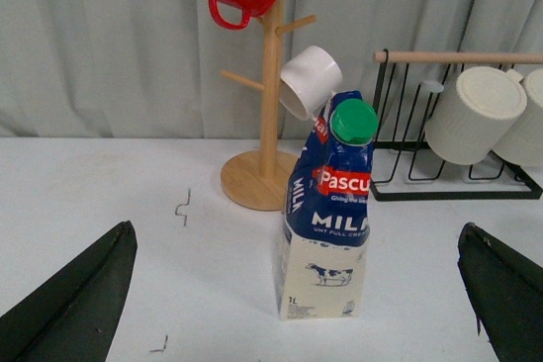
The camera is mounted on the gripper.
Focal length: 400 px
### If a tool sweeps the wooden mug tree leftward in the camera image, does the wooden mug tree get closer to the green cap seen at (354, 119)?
no

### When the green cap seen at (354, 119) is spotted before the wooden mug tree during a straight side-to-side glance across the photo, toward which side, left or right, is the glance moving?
left

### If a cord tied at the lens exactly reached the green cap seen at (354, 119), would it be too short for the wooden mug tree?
yes

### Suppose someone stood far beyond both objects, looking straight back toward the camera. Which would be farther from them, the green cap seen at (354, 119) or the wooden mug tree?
the green cap

